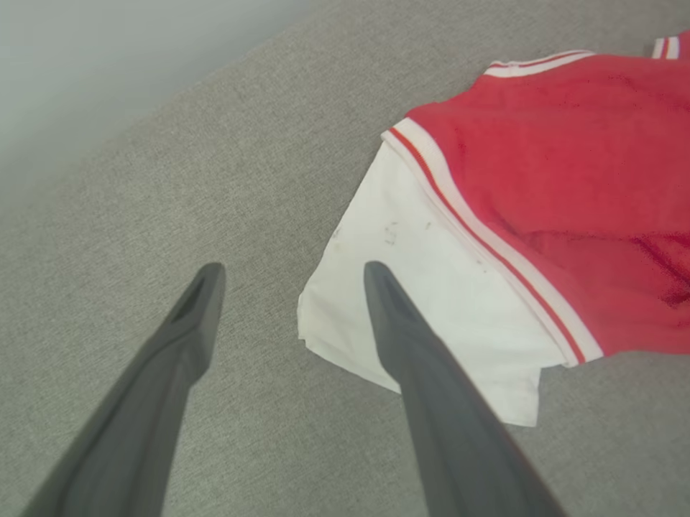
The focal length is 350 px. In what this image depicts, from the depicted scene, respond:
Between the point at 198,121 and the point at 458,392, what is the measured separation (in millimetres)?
241

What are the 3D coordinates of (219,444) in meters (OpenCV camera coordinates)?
(-0.068, 0.102, 0.187)

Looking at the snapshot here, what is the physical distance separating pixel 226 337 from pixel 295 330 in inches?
1.58

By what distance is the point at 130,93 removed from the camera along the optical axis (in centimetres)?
35.7

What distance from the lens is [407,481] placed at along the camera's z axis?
189 mm

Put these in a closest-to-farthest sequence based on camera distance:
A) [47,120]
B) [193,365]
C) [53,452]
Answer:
[193,365] → [53,452] → [47,120]

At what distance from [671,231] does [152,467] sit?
0.273 meters

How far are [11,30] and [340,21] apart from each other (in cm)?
27.1

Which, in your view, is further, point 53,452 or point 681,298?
point 681,298

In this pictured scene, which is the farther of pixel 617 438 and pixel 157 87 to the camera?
pixel 157 87

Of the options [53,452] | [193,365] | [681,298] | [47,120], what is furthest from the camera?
[47,120]

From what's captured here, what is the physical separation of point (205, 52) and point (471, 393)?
0.429 m

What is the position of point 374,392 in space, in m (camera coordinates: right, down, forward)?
(0.015, 0.073, 0.196)

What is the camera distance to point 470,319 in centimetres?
19.9

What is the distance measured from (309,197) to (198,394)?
0.132 metres

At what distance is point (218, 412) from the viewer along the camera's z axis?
190 mm

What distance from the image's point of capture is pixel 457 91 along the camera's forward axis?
0.238 meters

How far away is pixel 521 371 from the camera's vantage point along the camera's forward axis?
198mm

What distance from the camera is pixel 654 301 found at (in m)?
0.203

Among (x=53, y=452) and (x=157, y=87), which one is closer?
(x=53, y=452)

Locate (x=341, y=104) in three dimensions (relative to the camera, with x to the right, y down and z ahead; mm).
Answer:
(-3, -105, 236)

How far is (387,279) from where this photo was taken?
96 mm

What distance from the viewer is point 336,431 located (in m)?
0.191
